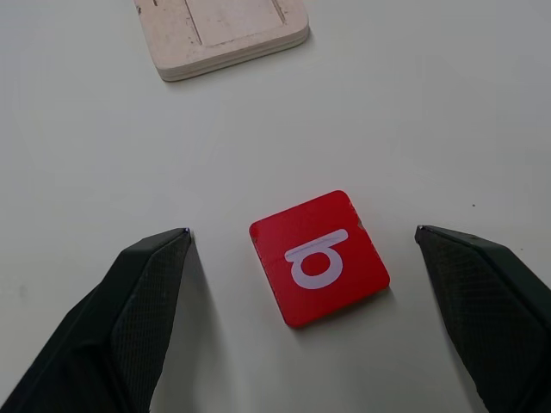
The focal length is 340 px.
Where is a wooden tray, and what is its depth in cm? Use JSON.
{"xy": [195, 38], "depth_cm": 12.4}
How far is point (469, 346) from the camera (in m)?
0.076
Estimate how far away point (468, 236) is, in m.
0.083
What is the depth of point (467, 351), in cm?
7.7
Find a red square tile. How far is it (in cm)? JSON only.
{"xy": [322, 264], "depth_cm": 9.3}
